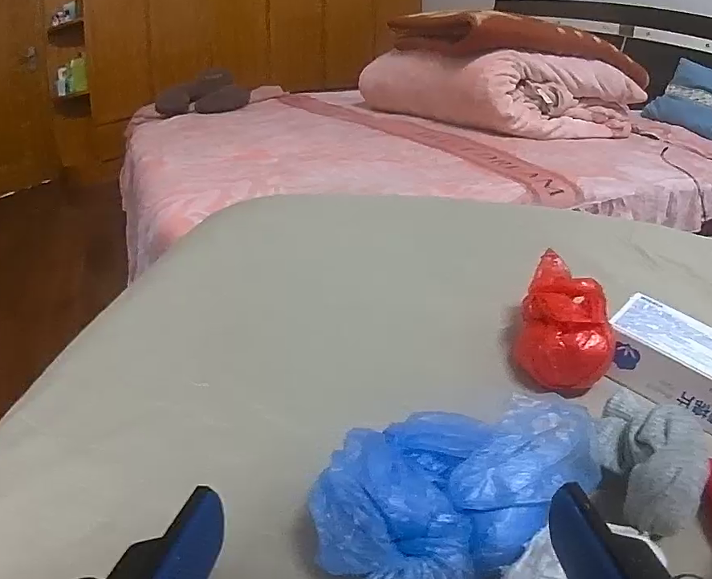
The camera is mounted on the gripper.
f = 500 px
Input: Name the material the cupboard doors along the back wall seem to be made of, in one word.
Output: Wood
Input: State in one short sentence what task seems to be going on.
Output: A gripper seems to be about to pick up or tidy items on a table.
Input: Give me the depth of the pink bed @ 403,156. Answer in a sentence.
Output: I'd estimate 0.928m.
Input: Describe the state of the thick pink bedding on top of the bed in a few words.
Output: Folded up in a pile
